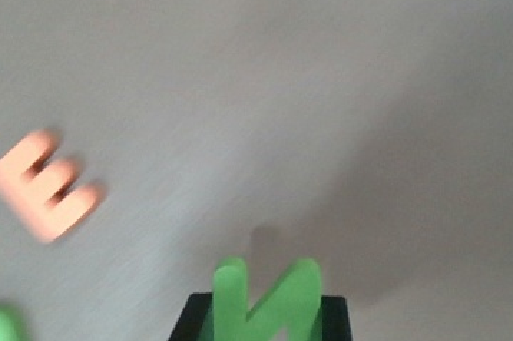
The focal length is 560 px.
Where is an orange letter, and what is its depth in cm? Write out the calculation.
Position in the image: (30, 185)
Edge pixels: (13, 147), (74, 223)
Size in the image = √((74 - 13)² + (223 - 147)²) = 97 px
Physical size ≈ 3.2 cm
Depth = focal length × physical size / size in the image = 560 × 3.2 / 97 = 18.5 cm
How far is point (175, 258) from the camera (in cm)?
18.5
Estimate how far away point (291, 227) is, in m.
0.183
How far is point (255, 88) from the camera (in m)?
0.183
